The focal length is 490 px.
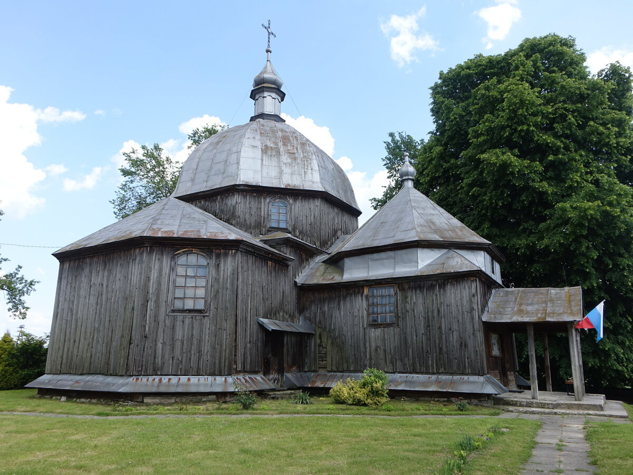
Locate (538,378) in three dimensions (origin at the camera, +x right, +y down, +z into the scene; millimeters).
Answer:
(9215, 5826, 20125)

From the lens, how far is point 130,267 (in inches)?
548

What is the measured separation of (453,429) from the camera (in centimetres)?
891

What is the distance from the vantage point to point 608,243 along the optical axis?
56.8 ft

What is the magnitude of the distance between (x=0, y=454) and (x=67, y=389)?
23.2 ft

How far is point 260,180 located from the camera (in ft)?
60.6

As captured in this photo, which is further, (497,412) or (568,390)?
(568,390)

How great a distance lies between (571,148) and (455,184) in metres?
5.09

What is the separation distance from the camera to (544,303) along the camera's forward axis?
13.9m

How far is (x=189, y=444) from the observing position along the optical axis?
7566 mm

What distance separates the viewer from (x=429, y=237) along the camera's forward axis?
15156 mm

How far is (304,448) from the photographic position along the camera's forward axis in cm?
732

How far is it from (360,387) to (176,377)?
4.90 metres

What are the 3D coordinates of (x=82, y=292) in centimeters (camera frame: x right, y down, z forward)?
(-709, 166, 1473)

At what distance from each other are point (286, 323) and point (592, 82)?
14.8 metres

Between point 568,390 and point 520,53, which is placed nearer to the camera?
point 568,390

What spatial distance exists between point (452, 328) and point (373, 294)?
2.78m

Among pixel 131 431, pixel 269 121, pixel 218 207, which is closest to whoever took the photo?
pixel 131 431

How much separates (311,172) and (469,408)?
10618 millimetres

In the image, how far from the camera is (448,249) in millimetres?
15242

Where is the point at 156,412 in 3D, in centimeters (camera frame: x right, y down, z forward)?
(-362, 396, 1098)

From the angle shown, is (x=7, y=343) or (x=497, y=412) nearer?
(x=497, y=412)

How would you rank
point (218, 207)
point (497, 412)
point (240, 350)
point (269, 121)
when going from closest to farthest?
point (497, 412), point (240, 350), point (218, 207), point (269, 121)
